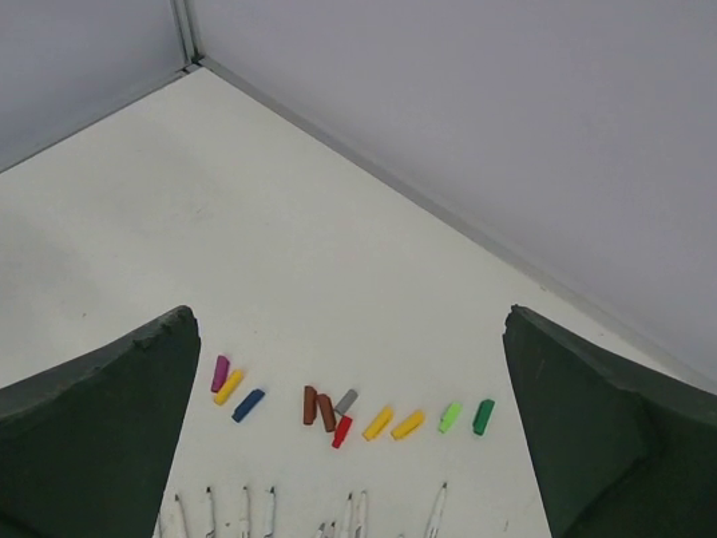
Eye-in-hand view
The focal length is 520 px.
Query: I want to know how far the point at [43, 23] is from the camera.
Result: Roughly 74.6 cm.
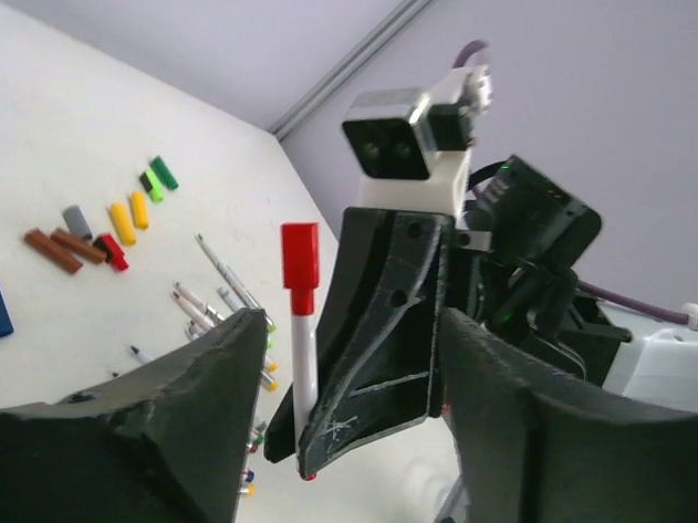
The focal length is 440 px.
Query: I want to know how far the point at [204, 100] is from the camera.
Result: Roughly 74.6 cm.
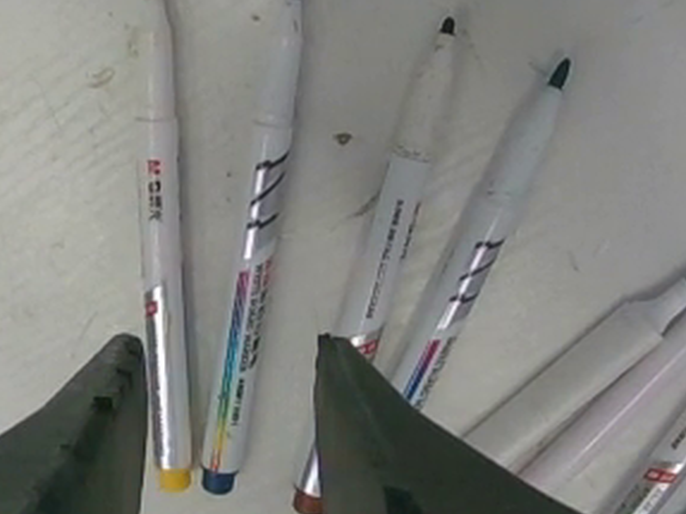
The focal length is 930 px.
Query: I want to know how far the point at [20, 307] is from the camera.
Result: Roughly 23.9 cm.
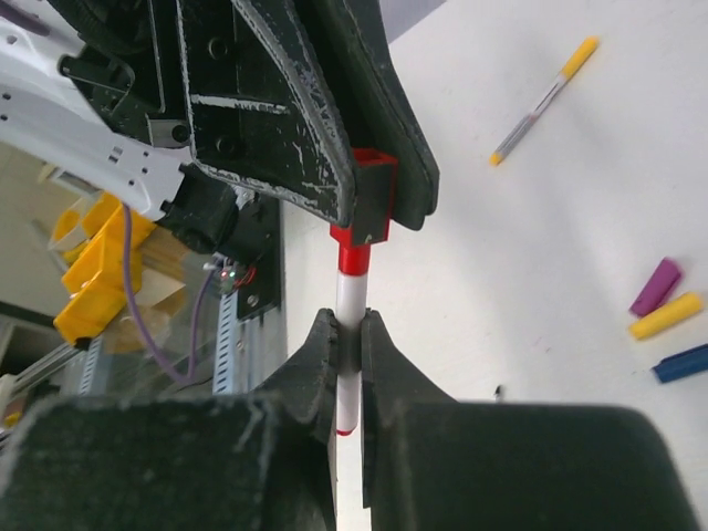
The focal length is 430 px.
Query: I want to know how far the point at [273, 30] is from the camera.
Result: Roughly 10.3 cm.
